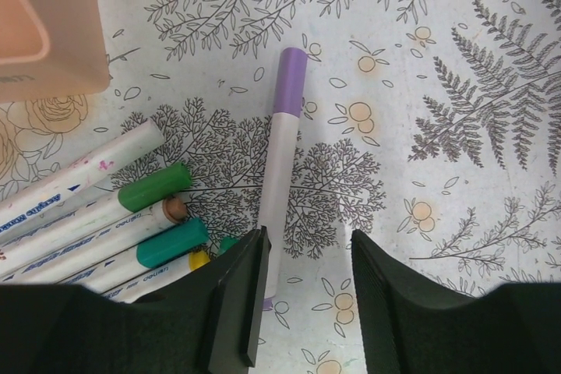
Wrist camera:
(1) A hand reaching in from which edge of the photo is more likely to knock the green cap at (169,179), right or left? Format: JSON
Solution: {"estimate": "left"}
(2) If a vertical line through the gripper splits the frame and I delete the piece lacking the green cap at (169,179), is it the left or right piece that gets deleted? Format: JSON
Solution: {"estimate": "right"}
